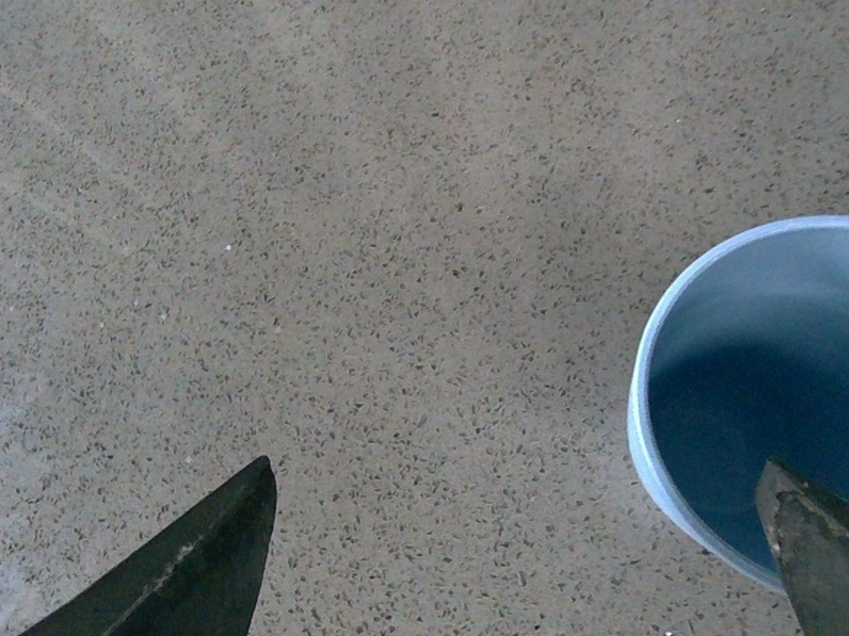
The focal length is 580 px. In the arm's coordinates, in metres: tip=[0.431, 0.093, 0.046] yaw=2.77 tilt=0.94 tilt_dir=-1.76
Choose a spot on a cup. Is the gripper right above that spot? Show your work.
Cup: pixel (777, 298)
Going straight down, the gripper lands at: (548, 542)
Gap right in the picture ≈ 0.065 m
Gap up in the picture ≈ 0.052 m
Picture right, in the arm's axes = (cos(yaw), sin(yaw)) = (cos(2.77), sin(2.77)) = (-0.932, 0.363)
Picture up, in the arm's axes = (-sin(yaw), cos(yaw)) = (-0.363, -0.932)
Move = gap right · picture right + gap up · picture up = 0.065 · (-0.932, 0.363) + 0.052 · (-0.363, -0.932) = (-0.079, -0.025) m
Target = tip + move = (0.431, 0.093) + (-0.079, -0.025) = (0.352, 0.068) m
Length of the move = √((-0.079)² + (-0.025)²) = 0.083 m
Lined up (within 0.02 m)? 0.083 ≥ 0.02, so no
